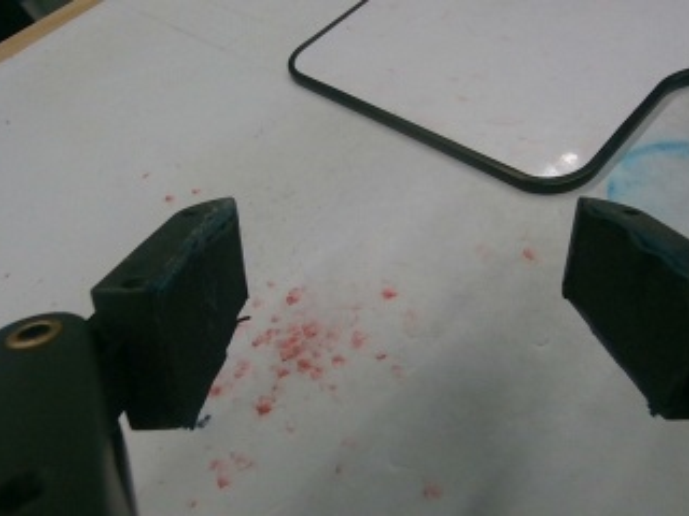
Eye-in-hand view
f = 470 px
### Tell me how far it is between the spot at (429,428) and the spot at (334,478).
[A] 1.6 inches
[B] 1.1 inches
B

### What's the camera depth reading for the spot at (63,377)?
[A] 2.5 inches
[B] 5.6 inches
A

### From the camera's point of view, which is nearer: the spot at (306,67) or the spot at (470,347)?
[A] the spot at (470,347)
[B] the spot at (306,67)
A

